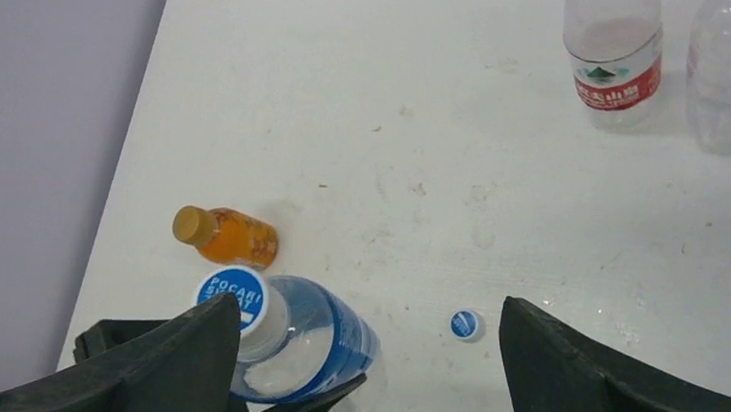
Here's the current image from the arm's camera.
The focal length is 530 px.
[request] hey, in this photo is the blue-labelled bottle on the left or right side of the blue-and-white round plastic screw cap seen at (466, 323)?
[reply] left
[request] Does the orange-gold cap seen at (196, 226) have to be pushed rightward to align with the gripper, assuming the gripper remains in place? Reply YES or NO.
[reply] YES
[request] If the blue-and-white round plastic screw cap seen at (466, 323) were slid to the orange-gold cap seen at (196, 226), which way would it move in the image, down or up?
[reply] up
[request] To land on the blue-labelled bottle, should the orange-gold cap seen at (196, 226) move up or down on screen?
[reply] down
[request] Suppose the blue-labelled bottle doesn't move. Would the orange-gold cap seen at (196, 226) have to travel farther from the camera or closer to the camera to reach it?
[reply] closer
